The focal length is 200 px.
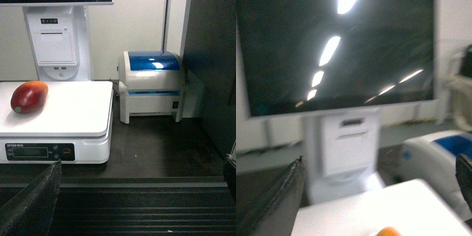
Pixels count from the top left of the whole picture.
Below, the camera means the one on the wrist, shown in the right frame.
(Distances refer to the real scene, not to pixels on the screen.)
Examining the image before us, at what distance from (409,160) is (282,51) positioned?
0.428 meters

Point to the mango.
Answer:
[386,231]

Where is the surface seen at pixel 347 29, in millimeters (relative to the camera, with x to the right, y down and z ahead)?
(-10, -149, 334)

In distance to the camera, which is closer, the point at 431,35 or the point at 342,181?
the point at 431,35

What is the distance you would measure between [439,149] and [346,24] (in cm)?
36.0

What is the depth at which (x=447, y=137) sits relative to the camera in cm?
55.6

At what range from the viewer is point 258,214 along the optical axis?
0.066m

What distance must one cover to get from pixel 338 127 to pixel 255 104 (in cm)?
16.2

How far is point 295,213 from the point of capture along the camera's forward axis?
0.294 feet

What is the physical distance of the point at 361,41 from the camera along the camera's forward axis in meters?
0.345

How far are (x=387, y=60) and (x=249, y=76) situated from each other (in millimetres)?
230

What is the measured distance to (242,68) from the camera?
285mm

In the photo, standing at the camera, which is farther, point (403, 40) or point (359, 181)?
point (359, 181)

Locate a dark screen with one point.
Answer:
(336, 50)

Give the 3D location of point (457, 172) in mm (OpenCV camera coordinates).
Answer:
(52, 27, 96)

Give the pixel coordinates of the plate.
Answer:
(374, 234)

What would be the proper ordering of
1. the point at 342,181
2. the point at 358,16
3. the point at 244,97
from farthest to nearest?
the point at 342,181
the point at 358,16
the point at 244,97

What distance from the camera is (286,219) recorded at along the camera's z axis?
8.1 centimetres

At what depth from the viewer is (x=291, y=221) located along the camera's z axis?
0.281 feet

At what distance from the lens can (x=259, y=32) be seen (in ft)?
0.939
